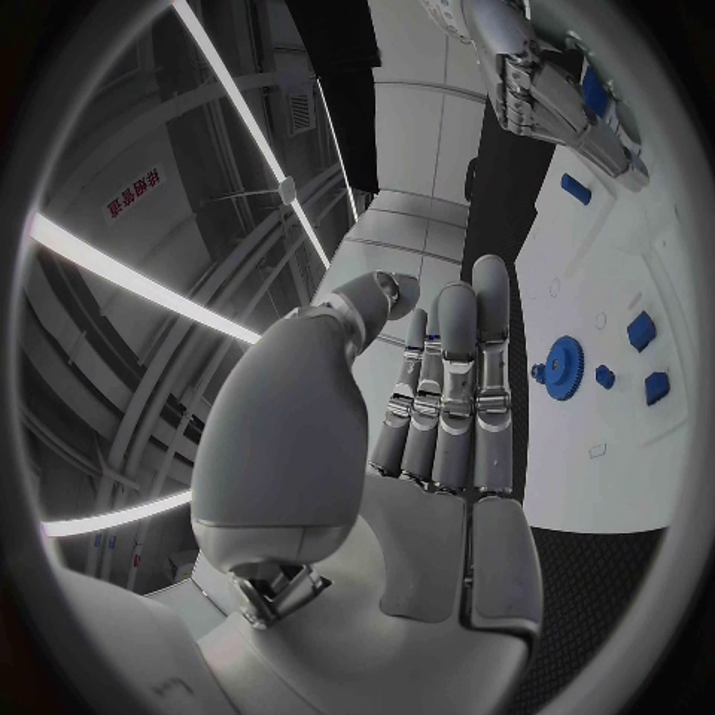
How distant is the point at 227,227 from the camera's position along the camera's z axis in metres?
2.087

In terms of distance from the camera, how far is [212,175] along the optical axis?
1789 millimetres

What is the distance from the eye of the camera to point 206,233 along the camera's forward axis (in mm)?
1880

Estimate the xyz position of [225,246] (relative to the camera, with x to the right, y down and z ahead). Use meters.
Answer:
(-1.756, -1.150, 2.112)

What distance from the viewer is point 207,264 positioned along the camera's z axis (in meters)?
1.913

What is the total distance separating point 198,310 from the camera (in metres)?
1.255

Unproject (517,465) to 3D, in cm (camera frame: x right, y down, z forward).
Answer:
(22.9, 12.7, 22.8)

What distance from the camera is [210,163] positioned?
1.733 metres

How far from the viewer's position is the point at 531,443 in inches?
8.24

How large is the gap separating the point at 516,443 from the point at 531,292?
8.04 inches

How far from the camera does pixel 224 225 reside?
6.718 feet

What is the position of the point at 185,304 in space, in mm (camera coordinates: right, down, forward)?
(-1312, -316, 1144)

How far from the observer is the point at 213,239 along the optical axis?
1.971m

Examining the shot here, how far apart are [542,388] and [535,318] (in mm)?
99
